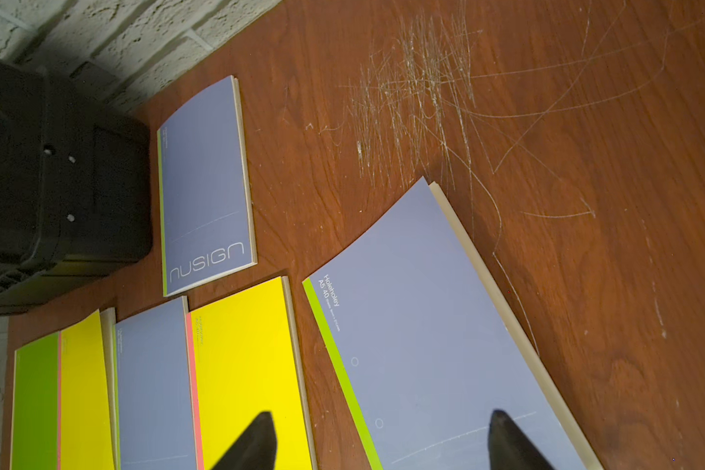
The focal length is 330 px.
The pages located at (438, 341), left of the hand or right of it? Right
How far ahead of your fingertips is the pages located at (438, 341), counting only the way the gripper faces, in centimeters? 13 cm
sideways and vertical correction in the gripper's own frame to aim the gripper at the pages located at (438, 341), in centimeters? Right by 4 cm; down by 8 cm
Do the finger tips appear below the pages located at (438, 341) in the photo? Yes
